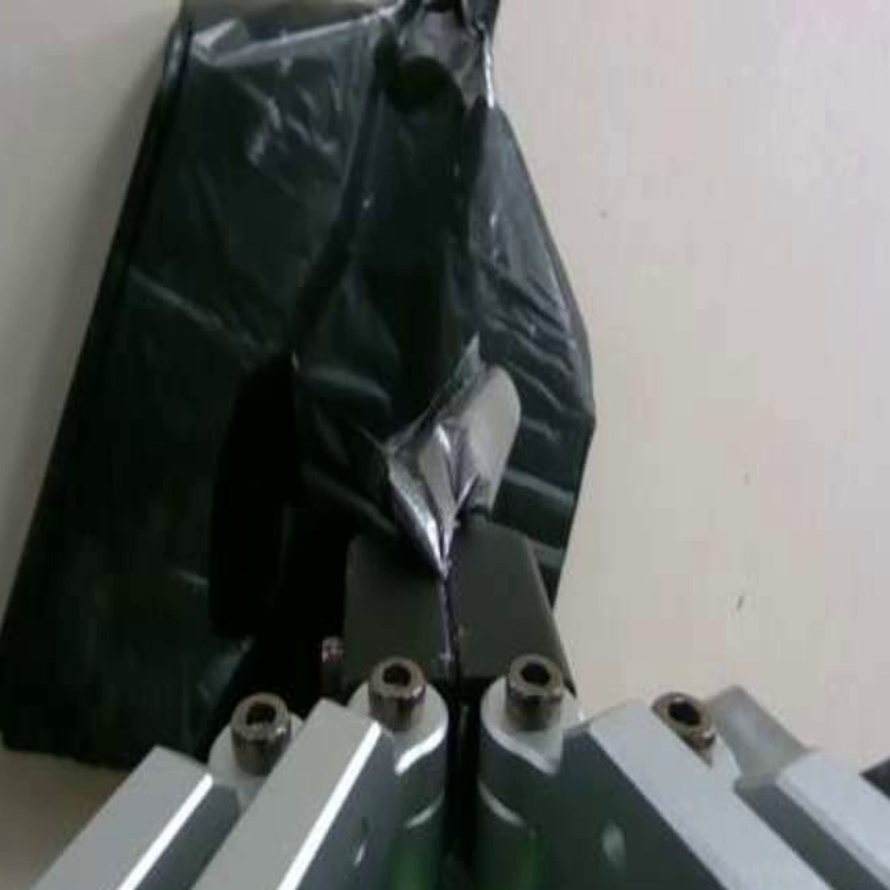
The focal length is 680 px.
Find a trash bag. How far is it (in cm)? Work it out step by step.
Position in the image: (331, 253)
Opposite edges: (89, 328), (581, 468)
Size in pixels = √((581 - 89)² + (468 - 328)²) = 512 px
Real size ≈ 29.8 cm
Distance from the camera = focal length · real size / size in pixels = 680 · 29.8 / 512 = 39.6 cm
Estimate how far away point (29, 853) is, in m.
0.385
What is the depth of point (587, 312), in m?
0.496
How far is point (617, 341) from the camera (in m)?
0.511
